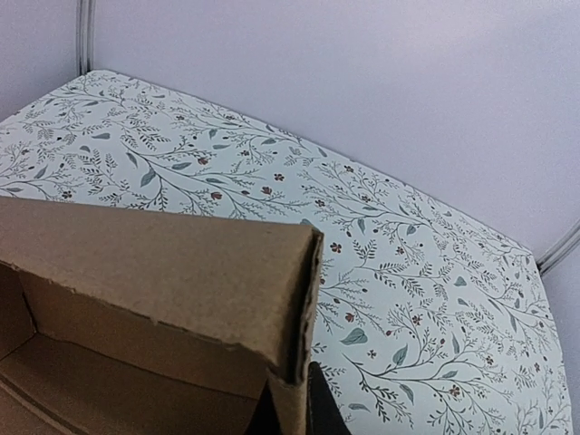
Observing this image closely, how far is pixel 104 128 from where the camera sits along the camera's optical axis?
0.429 metres

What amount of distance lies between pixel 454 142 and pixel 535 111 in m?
0.170

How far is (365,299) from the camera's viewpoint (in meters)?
0.358

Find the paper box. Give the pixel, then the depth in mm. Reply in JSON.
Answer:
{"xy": [153, 258], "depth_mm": 67}

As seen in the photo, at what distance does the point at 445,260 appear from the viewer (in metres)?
0.453

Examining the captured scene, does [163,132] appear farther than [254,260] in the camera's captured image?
Yes

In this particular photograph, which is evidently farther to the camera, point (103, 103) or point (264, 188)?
point (103, 103)

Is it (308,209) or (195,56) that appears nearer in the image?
(308,209)

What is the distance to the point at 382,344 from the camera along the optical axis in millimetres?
320

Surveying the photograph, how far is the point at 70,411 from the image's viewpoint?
0.353 feet

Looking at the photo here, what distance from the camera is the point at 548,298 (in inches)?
20.43

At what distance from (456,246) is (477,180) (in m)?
0.148

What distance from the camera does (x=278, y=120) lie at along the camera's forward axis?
56.6 centimetres

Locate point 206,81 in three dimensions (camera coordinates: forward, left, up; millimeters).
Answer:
(545, 165, 260)

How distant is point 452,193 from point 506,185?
117 millimetres

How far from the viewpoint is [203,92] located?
0.563 m

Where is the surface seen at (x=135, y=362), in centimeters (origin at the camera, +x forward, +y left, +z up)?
(13.5, 8.1, -7.7)

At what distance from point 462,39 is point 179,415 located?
55.7 cm
